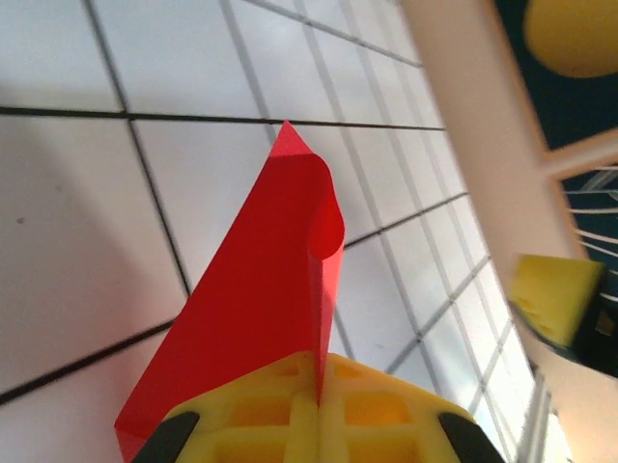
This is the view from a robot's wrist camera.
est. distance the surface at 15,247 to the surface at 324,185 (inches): 4.5
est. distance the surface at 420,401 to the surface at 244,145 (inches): 7.9
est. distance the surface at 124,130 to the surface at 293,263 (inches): 4.7
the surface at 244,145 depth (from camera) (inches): 9.4
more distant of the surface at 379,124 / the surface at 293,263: surface at 379,124
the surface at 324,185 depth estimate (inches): 4.4
